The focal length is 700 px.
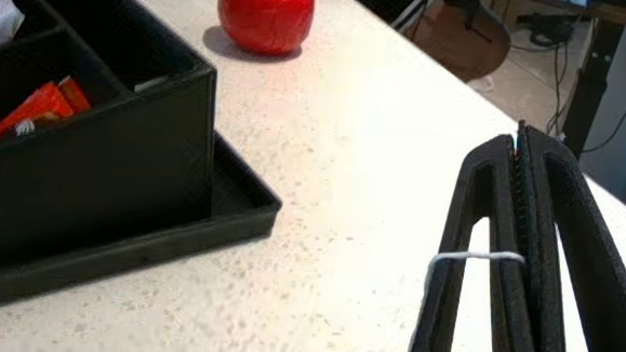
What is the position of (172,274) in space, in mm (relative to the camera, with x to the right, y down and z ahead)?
(-65, 47, 356)

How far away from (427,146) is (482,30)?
36.79 inches

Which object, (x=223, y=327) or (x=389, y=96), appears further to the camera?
(x=389, y=96)

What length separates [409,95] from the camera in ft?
1.815

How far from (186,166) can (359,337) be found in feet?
0.383

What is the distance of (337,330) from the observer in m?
0.331

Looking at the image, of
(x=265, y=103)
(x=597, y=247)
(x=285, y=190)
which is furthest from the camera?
(x=265, y=103)

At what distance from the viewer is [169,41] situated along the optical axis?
1.196ft

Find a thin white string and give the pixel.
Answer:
[473,255]

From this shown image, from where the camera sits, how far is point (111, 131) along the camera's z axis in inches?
12.74

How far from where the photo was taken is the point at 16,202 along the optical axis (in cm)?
31.8

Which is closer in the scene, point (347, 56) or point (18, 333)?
point (18, 333)

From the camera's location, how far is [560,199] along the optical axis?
10.6 cm

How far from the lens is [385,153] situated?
473 mm

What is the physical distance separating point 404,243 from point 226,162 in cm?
11.3

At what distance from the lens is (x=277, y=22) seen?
22.20 inches

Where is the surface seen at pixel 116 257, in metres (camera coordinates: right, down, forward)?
(-0.087, 0.037, 0.343)

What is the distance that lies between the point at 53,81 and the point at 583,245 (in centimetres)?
33.6
